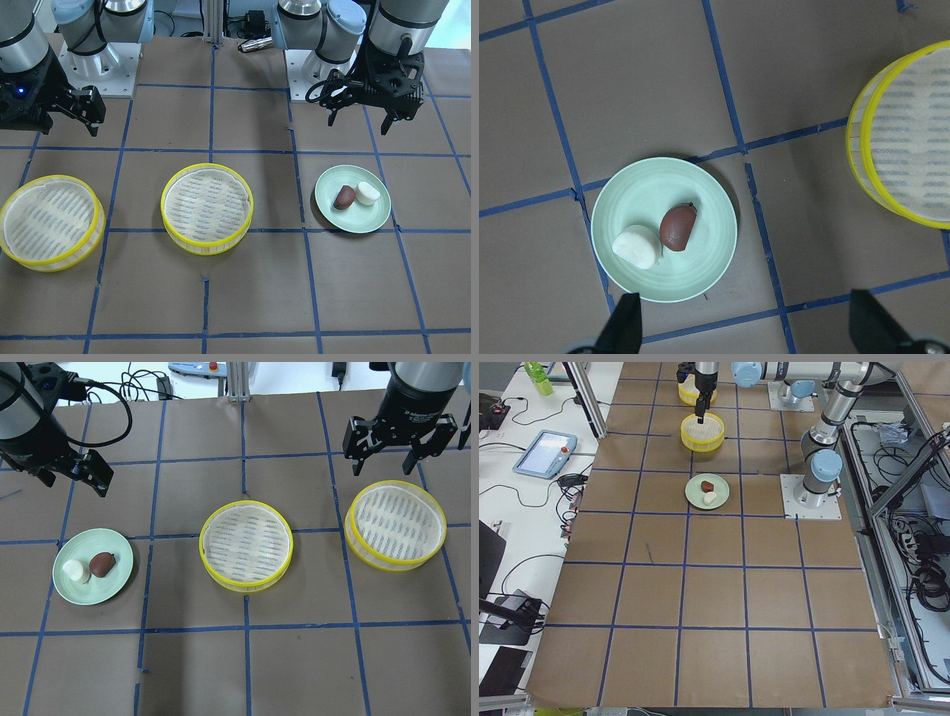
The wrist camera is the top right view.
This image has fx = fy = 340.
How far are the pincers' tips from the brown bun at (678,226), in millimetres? 294
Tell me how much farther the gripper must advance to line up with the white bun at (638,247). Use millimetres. 289
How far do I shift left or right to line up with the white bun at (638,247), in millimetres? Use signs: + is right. -119
